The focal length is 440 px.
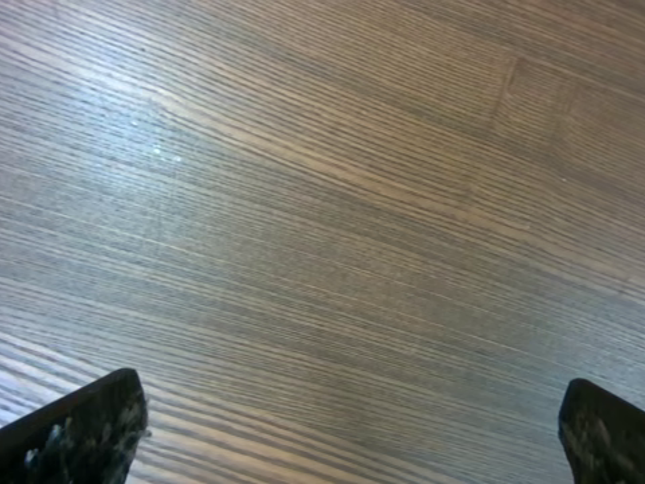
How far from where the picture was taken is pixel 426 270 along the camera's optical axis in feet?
0.73

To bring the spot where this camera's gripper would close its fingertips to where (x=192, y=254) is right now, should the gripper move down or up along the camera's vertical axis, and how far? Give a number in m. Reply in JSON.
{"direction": "up", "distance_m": 0.028}

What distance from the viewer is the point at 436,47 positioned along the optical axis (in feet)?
0.73

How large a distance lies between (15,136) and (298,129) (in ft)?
0.44

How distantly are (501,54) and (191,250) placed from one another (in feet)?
0.62

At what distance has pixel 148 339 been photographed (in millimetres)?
219

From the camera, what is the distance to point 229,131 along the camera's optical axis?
21.9cm

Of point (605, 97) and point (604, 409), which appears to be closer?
point (604, 409)

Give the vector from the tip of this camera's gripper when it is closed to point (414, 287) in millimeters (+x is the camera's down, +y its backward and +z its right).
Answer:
(-11, -129, 41)

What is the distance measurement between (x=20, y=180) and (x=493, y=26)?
248mm

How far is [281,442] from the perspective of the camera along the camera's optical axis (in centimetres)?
22.2

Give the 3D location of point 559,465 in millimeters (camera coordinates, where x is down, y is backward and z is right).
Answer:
(123, -227, 130)

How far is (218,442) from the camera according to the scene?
221mm

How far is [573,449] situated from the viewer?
8.6 cm

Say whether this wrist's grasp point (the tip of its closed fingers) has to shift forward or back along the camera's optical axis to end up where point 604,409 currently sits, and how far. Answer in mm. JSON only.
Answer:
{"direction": "back", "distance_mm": 19}

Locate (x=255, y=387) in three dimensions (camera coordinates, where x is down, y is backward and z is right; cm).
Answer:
(7.3, -22.1, -3.3)

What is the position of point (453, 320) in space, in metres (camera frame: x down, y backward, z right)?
(0.041, -0.224, 0.069)

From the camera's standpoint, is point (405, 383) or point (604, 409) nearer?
point (604, 409)

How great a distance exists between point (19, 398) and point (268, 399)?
11.6cm

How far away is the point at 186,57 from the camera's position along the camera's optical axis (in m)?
0.22

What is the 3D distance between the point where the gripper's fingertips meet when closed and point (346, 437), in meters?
0.14

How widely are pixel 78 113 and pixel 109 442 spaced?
0.593 feet

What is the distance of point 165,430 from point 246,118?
0.16 metres

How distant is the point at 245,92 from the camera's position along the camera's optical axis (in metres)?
0.22
